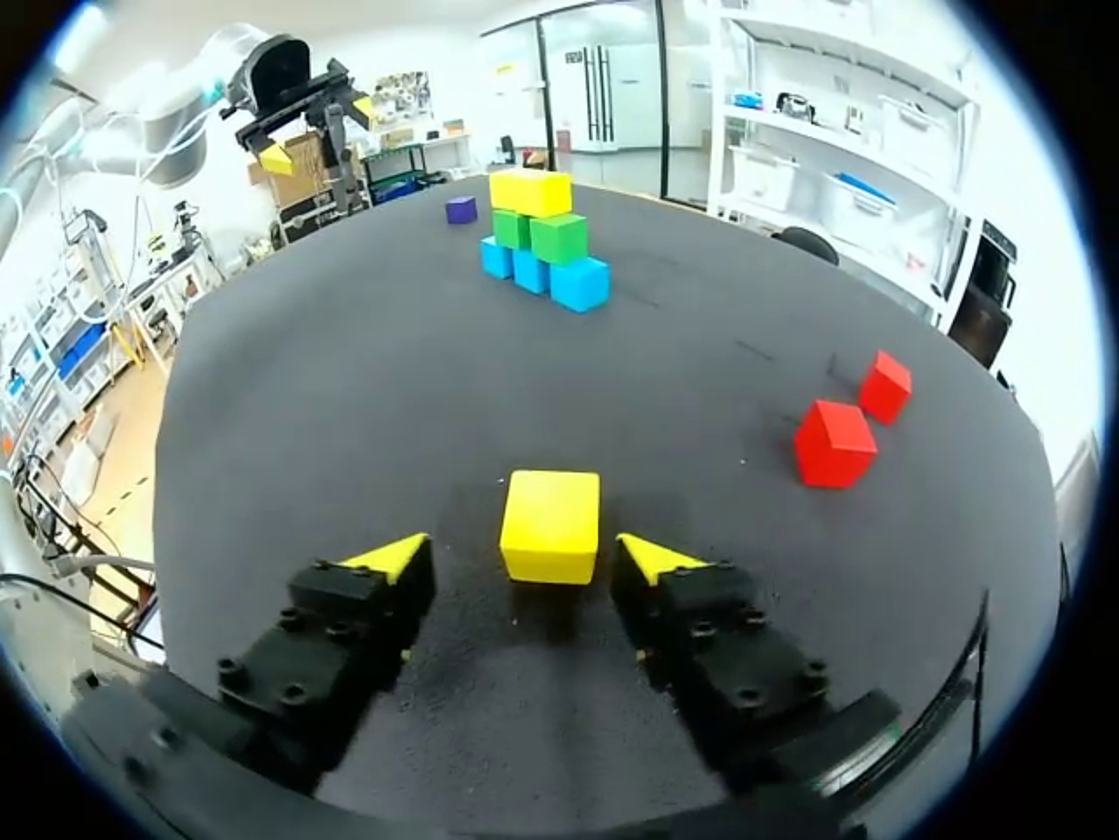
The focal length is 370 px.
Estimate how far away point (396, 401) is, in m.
0.198
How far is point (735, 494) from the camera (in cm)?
14.1
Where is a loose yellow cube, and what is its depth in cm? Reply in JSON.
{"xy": [551, 522], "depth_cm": 10.7}
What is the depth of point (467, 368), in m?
0.213
